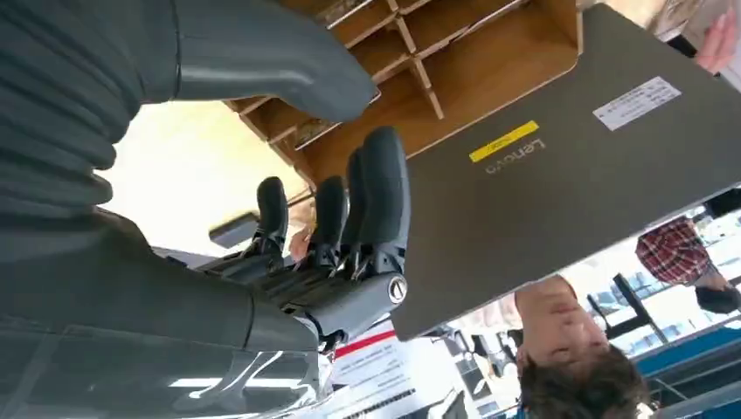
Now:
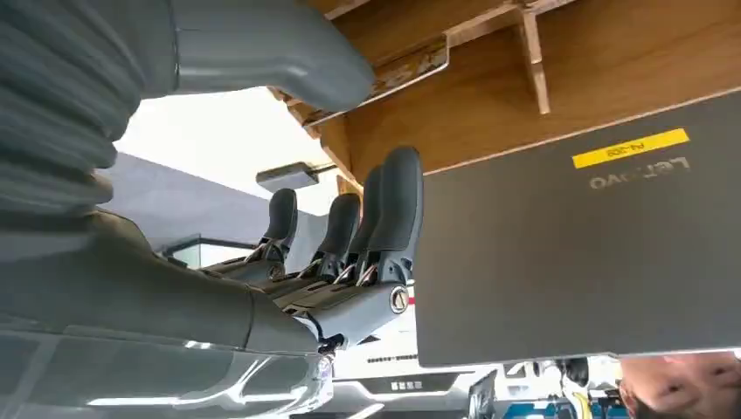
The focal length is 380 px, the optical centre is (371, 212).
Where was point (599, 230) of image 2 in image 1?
[500, 200]
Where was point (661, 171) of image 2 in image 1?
[528, 152]
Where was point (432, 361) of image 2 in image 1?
[408, 334]
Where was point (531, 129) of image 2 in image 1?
[436, 130]
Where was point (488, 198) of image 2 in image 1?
[417, 200]
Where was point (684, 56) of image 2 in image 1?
[509, 71]
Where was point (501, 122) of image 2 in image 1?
[415, 130]
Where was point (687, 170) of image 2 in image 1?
[544, 149]
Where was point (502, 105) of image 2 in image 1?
[413, 119]
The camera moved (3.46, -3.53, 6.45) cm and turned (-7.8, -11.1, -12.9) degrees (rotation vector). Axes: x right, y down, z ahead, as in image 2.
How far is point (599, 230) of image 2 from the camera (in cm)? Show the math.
Same point in image 1: (500, 200)
Lens distortion: small
With the camera's turn undone = (500, 200) rotated by (7.8, 11.1, 12.9) degrees = (596, 186)
Disparity in y = 186 - 230 = -44 px
Pixels from centre = 186 - 212 = -26 px
Depth = (focal length * move down - pixels from centre * move ahead) / disparity = (380 * (-3.53) - (-26) * 6.45) / (-44) = (-1341.4 - (-167.7)) / (-44) = -1173.7 / (-44) = 26.7 cm
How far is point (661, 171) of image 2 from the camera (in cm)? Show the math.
Same point in image 1: (528, 152)
Lens distortion: small
With the camera's turn undone = (528, 152) rotated by (7.8, 11.1, 12.9) degrees = (646, 139)
Disparity in y = 139 - 171 = -32 px
Pixels from centre = 139 - 212 = -73 px
Depth = (focal length * move down - pixels from centre * move ahead) / disparity = (380 * (-3.53) - (-73) * 6.45) / (-32) = (-1341.4 - (-470.85)) / (-32) = -870.55 / (-32) = 27.2 cm
